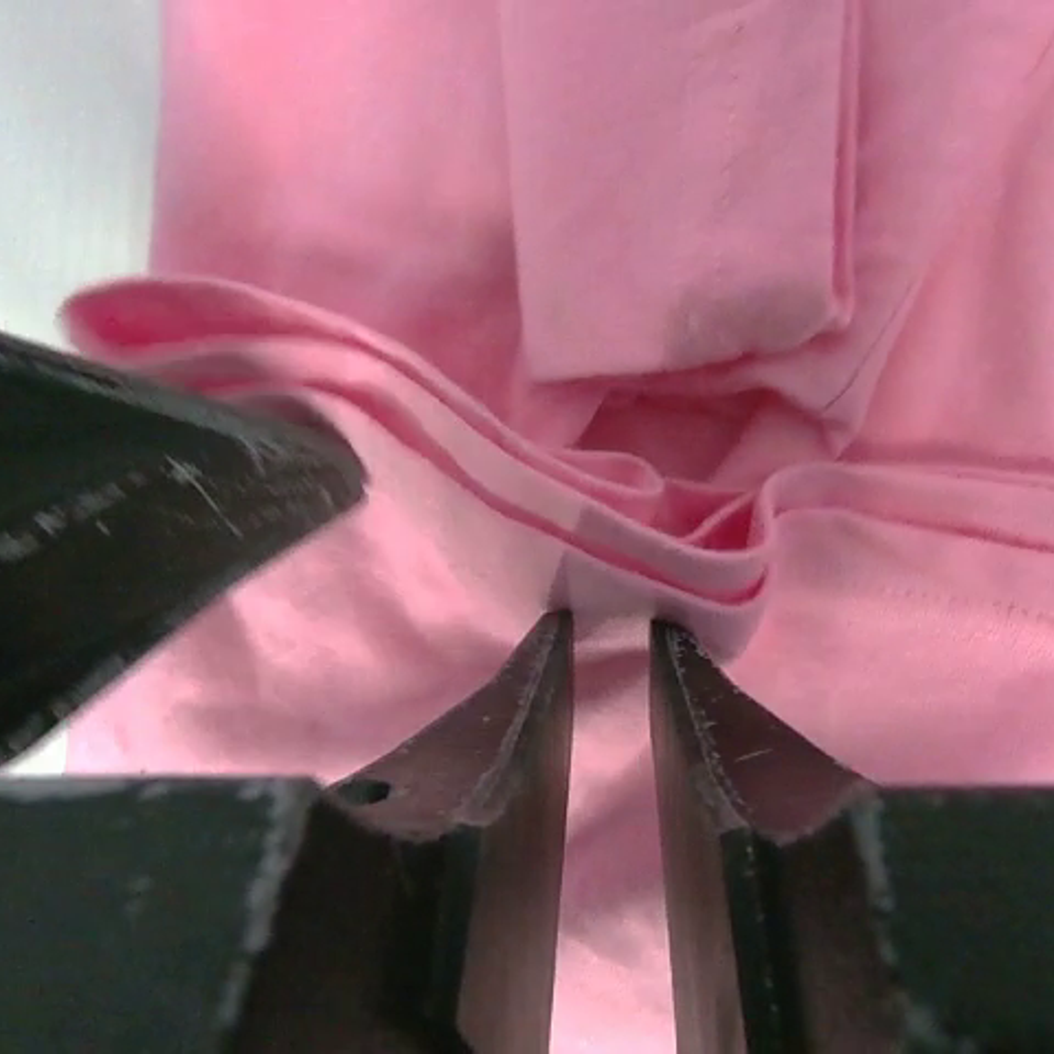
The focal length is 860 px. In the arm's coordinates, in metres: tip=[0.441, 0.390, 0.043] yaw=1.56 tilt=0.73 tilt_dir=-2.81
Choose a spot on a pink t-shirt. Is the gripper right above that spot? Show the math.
Pink t-shirt: at (853, 339)
Going straight down, the gripper lands at: (607, 621)
Offset right in the picture ~ 0.039 m
Offset up in the picture ~ 0.047 m
Picture right, in the arm's axes = (cos(yaw), sin(yaw)) = (cos(1.56), sin(1.56)) = (0.011, 1.000)
Picture up, in the arm's axes = (-sin(yaw), cos(yaw)) = (-1.000, 0.011)
Move = offset right * picture right + offset up * picture up = 0.039 * (0.011, 1.000) + 0.047 * (-1.000, 0.011) = (-0.047, 0.040) m
Target = tip + move = (0.441, 0.390) + (-0.047, 0.040) = (0.394, 0.430) m
Distance to move = sqrt((-0.047)**2 + 0.040**2) = 0.062 m
Lined up (within 0.02 m)? 0.062 >= 0.02, so no
